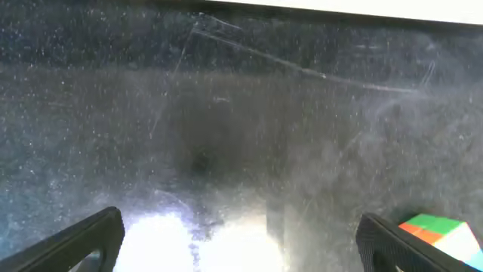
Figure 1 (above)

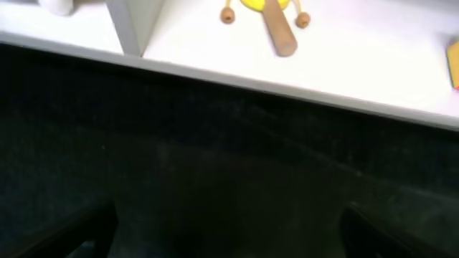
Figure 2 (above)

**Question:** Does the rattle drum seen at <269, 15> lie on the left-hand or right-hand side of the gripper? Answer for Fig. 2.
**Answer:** Right

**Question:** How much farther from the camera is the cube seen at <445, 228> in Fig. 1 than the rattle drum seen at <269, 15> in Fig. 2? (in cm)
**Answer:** 3.2 cm

